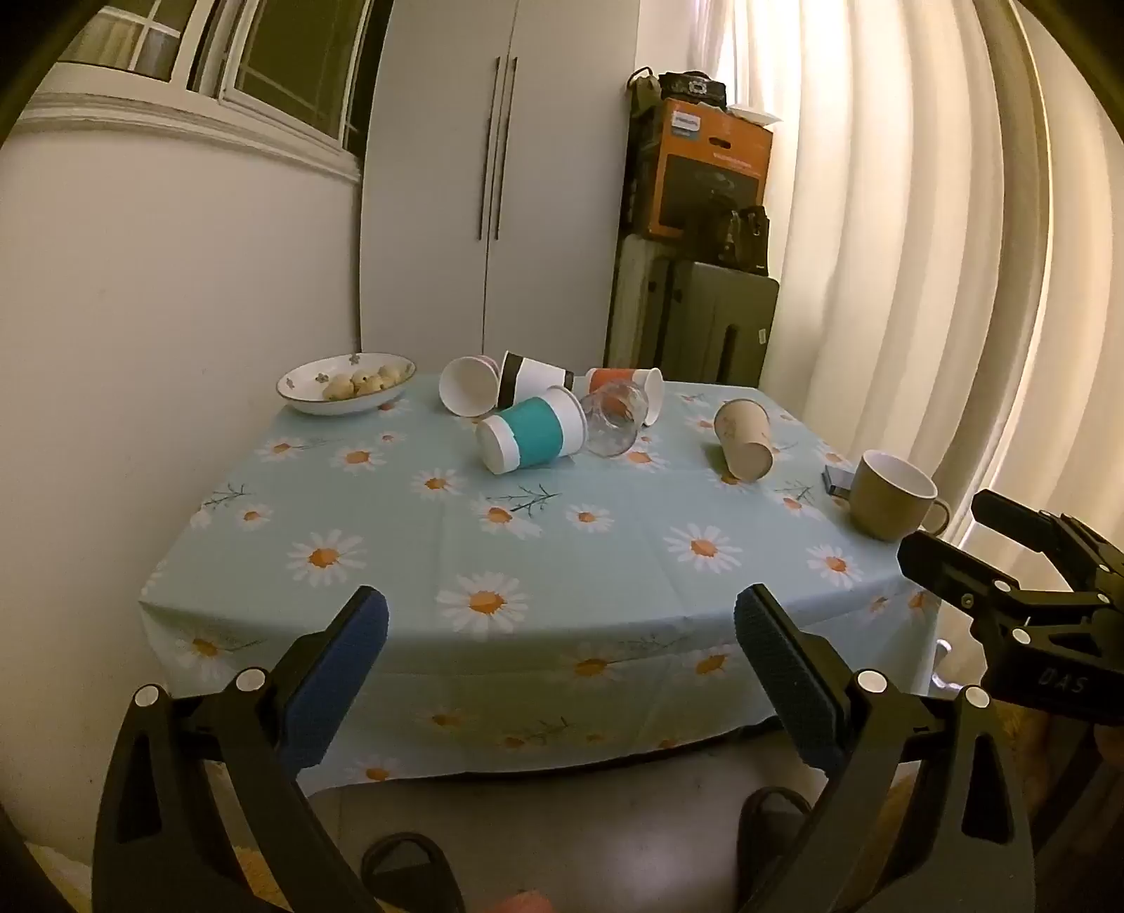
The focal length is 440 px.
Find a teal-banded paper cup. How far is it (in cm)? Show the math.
Location: (540, 429)
Edges: (480, 450), (583, 412)
Apparent size = √((583 − 480)² + (450 − 412)²) = 110 px
Physical size ≈ 10.7 cm
Depth = focal length × physical size ÷ apparent size = 440 × 10.7 ÷ 110 = 42.8 cm
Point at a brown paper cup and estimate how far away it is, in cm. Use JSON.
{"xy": [743, 420], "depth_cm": 46.0}
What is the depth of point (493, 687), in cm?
27.9
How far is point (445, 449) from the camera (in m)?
0.453
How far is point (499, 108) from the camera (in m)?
1.193
